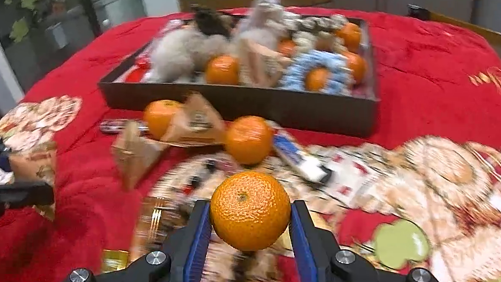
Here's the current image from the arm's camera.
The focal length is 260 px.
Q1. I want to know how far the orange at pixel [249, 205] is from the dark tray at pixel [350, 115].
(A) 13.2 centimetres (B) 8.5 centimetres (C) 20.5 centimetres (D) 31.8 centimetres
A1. (A) 13.2 centimetres

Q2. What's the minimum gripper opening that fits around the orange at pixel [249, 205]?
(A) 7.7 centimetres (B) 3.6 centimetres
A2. (B) 3.6 centimetres

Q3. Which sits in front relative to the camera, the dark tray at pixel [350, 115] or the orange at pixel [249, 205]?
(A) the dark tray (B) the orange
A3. (B) the orange

